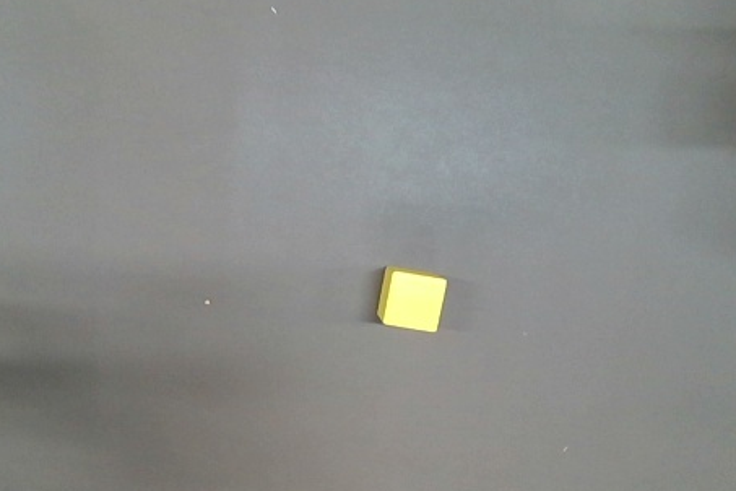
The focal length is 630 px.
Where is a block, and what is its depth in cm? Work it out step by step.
Location: (413, 298)
Endpoints: (378, 293), (444, 306)
Size in pixels = sqrt((444 - 378)**2 + (306 - 293)**2) = 67 px
True size ~ 6.0 cm
Distance = focal length * true size / size in pixels = 630 * 6.0 / 67 = 56.4 cm
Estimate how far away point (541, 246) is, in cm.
59.9
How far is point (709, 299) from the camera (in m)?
0.61
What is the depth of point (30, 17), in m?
0.56
